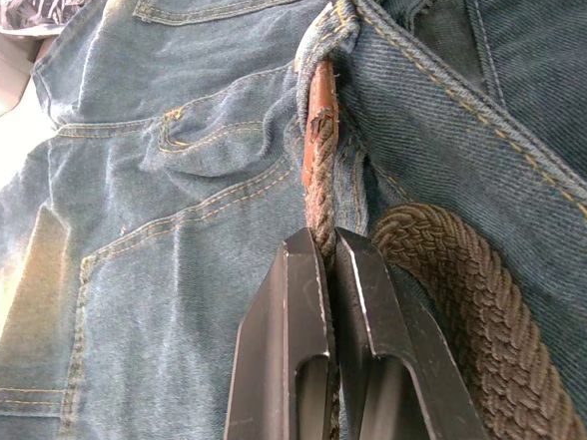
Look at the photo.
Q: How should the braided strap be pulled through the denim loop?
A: Grip it firmly and pull it slowly so it doesn't snag on the loop.
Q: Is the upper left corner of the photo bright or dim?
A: Mostly bright, with a washed-out patch
Q: Is the gap between the camera and point (18, 303) smaller than 4.1 in? (yes/no)
A: No.
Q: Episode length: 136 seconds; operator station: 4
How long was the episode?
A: The episode was 136 seconds long.
Q: i need the depth for the braided belt near (321, 187)
Use inches. Reply in plain English.
A: I'd estimate 3.6 in.
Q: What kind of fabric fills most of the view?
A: Blue denim
